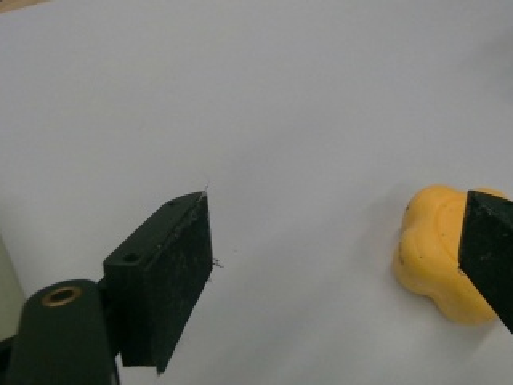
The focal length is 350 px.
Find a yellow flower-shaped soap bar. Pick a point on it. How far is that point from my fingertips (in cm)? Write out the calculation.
Where the fingertips would meet: at (329, 215), depth: about 11.4 cm
Yellow flower-shaped soap bar: at (428, 273), depth: about 14.8 cm
Ahead = object depth - fingertip depth = 14.8 - 11.4 = 3.4 cm
Right of the fingertips: about 4.5 cm
Down from the fingertips: about 2.7 cm
Straight-line distance = sqrt(ahead^2 + right^2 + down^2) = sqrt(3.4^2 + 4.5^2 + 2.7^2) = 6.3 cm
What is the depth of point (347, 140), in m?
0.226
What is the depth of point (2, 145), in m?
0.217
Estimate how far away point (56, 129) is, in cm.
22.5
